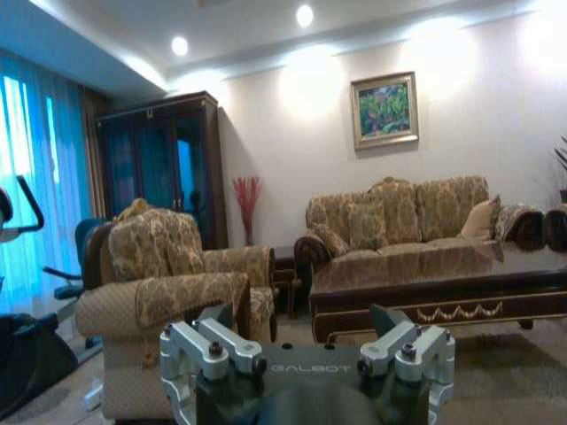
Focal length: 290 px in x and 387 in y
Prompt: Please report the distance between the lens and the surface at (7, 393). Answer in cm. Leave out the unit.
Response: 202.0

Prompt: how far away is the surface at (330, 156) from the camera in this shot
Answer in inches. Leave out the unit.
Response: 148.5

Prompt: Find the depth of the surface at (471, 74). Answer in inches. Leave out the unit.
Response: 138.0

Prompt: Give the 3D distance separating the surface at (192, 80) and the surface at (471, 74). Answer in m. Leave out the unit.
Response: 3.637

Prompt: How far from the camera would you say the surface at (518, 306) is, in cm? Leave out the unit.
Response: 157.8

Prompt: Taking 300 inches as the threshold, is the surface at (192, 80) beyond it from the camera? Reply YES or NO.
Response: NO

